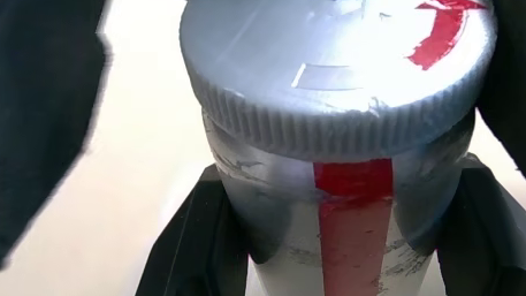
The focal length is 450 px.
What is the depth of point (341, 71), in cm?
7.0
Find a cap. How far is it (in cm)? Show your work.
Location: (334, 45)
Edge pixels: (181, 46), (493, 46)
Apparent size = 493 - 181 = 312 px
True size: about 5.2 cm
Depth = focal length * true size / apparent size = 450 * 5.2 / 312 = 7.5 cm
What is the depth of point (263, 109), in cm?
6.8
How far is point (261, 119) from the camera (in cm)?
6.9
